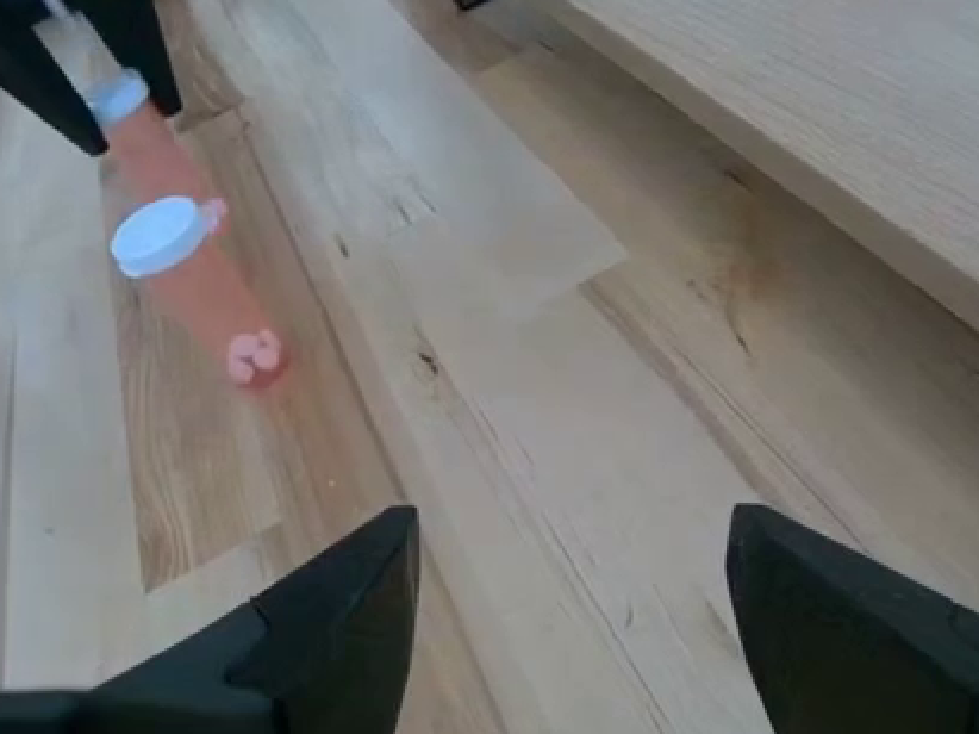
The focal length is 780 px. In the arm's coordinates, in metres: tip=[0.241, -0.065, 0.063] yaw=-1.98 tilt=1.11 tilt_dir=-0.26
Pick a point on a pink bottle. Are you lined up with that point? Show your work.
Pink bottle: at (167, 251)
Going straight down, the gripper lands at: (657, 715)
Error right in the picture ~ -0.113 m
Error up in the picture ~ 0.115 m
Picture right, in the arm's axes = (cos(yaw), sin(yaw)) = (cos(-1.98), sin(-1.98)) = (-0.398, -0.917)
Picture up, in the arm's axes = (-sin(yaw), cos(yaw)) = (0.917, -0.398)
Move = error right * picture right + error up * picture up = -0.113 * (-0.398, -0.917) + 0.115 * (0.917, -0.398) = (0.150, 0.058) m
Goal = tip + move = (0.241, -0.065) + (0.150, 0.058) = (0.391, -0.007) m
Length of the move = sqrt(0.150**2 + 0.058**2) = 0.161 m
Lined up (within 0.02 m)? 0.161 >= 0.02, so no
